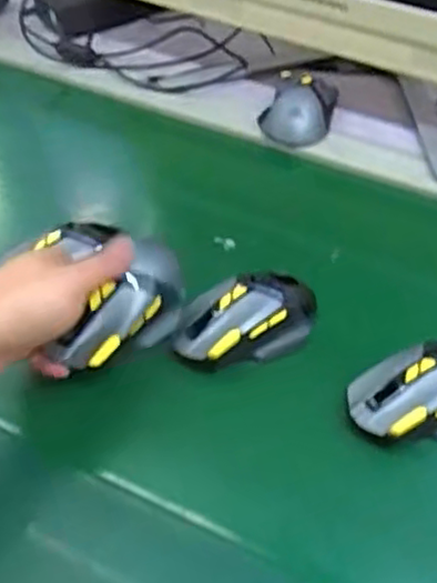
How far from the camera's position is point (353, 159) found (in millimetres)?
727

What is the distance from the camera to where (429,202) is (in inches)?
26.55

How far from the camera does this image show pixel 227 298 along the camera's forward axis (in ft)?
1.800

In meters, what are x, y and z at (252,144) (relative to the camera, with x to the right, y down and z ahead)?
(0.038, -0.147, 0.760)

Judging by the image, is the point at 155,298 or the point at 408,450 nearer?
the point at 408,450

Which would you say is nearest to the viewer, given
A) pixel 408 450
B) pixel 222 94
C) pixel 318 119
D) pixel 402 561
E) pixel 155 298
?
pixel 402 561

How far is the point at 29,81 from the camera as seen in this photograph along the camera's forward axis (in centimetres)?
87.0

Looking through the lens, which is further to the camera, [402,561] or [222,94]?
[222,94]

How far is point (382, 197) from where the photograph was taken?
0.694 metres

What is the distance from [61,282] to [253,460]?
0.171 m

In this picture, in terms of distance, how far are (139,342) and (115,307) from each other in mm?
38

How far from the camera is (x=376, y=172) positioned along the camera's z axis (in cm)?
71.3

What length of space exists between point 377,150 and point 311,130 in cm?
7.0

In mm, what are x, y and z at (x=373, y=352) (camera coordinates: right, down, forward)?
(121, 48, 551)

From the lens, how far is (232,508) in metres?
0.468

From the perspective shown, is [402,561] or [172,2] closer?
[402,561]

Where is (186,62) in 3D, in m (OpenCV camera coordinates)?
(-0.031, -0.257, 0.872)

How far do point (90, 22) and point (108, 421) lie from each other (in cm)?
57.2

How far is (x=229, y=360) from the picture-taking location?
0.533 metres

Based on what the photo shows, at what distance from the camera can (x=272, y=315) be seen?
0.539 metres

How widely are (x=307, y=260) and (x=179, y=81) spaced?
0.319 meters

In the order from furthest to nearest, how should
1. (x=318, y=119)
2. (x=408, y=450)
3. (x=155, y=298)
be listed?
(x=318, y=119) → (x=155, y=298) → (x=408, y=450)

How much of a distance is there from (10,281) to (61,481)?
0.132 m
